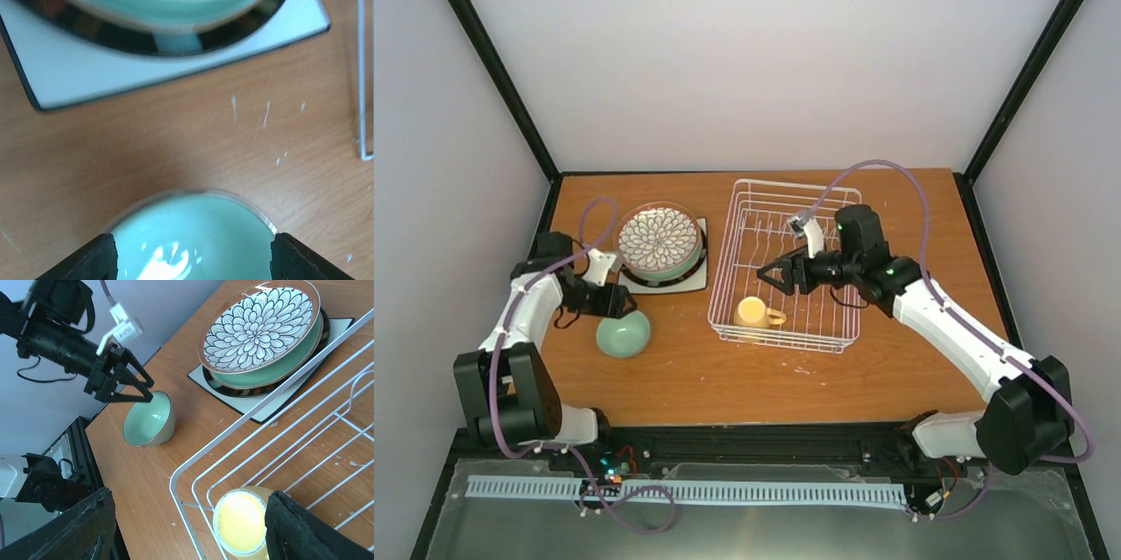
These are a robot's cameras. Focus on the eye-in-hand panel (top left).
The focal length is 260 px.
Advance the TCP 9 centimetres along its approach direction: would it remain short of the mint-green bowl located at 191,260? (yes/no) no
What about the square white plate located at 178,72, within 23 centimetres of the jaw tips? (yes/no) yes
